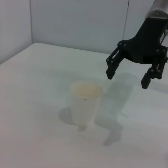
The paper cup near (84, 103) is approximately 5.8 centimeters in width.
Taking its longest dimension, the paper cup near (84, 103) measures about 9.8 centimeters.
